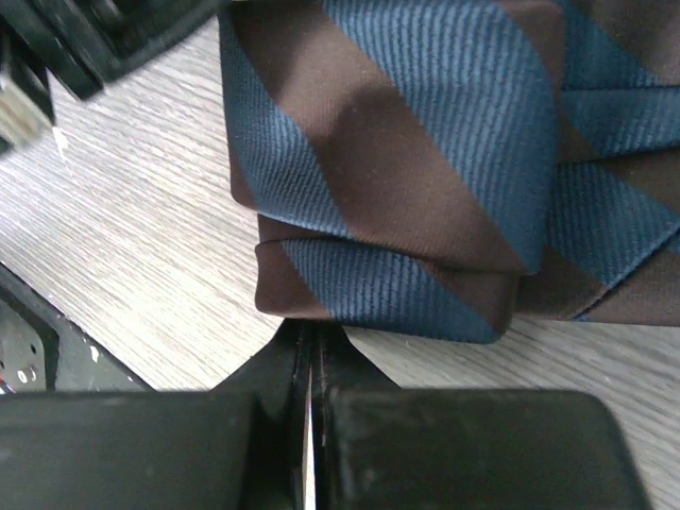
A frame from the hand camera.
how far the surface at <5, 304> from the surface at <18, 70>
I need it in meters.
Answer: 0.252 m
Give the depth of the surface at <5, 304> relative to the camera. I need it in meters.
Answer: 0.259 m
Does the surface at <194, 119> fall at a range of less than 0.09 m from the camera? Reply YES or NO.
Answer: NO
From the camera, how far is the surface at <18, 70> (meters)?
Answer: 0.064 m
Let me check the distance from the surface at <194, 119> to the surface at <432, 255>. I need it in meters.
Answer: 0.108 m
